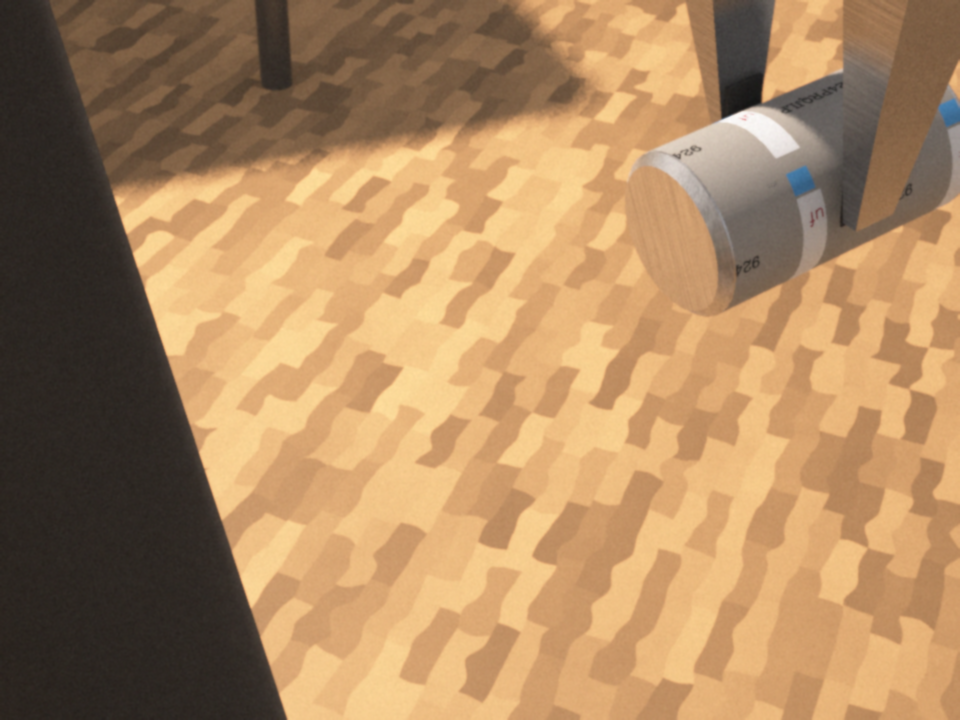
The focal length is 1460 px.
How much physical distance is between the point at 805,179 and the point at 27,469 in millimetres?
371

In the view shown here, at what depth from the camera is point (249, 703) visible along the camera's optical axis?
0.296 m

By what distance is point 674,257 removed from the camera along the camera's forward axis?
0.545m

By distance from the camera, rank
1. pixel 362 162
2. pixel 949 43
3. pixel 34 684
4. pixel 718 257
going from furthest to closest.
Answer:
pixel 362 162
pixel 718 257
pixel 949 43
pixel 34 684

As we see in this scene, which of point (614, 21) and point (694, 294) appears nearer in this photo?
point (694, 294)

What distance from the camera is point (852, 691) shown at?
2.530ft

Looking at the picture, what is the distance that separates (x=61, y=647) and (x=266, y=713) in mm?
74

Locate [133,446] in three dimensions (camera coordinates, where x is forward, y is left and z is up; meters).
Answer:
(0.229, 0.054, -0.014)

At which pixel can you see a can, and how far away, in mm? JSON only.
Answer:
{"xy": [767, 197], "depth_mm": 520}

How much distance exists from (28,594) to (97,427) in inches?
1.27

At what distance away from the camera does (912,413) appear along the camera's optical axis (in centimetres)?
95.0

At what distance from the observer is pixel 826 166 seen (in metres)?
0.529

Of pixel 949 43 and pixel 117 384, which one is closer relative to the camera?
pixel 117 384

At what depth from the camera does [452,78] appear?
129.6cm

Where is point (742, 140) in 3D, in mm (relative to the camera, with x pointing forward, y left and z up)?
(529, -95, 80)

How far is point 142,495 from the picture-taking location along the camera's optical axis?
23.5 centimetres

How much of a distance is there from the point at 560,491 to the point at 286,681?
0.693ft

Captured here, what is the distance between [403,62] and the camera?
1318mm
